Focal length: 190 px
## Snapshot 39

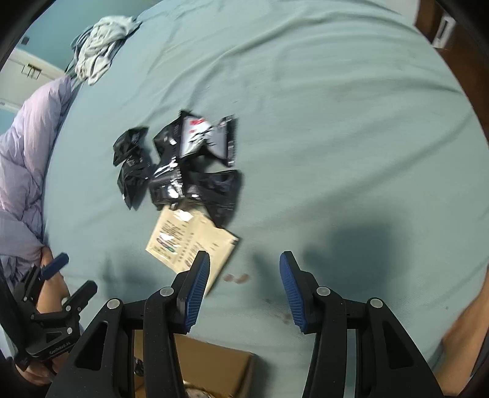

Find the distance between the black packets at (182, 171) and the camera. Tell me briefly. Roughly 16.6 centimetres from the viewpoint.
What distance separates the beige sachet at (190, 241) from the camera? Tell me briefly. That's 17.9 centimetres.
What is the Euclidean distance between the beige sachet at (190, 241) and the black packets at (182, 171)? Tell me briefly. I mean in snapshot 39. Roughly 6.8 centimetres.
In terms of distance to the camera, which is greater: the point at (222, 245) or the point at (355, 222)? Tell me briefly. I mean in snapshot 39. It would be the point at (222, 245).
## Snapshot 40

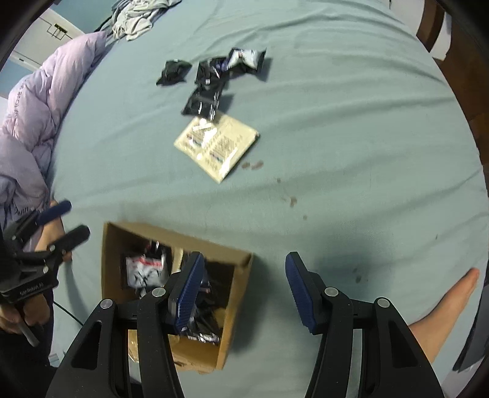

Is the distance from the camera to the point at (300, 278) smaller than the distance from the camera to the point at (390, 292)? yes
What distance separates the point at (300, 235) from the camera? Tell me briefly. 20.9 centimetres, roughly.
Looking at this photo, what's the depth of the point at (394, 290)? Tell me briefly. I'd say 17.1 centimetres.
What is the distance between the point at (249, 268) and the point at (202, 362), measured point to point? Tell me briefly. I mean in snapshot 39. My estimate is 11.4 centimetres.
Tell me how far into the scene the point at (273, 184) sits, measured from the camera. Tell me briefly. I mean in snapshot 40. The camera is 22.3 centimetres from the point at (273, 184).
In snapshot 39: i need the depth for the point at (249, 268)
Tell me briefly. Approximately 16.5 centimetres.
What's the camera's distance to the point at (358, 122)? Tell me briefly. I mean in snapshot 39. Depth: 15.2 centimetres.
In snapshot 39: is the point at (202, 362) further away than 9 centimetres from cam yes
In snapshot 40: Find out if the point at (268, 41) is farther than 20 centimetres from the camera yes
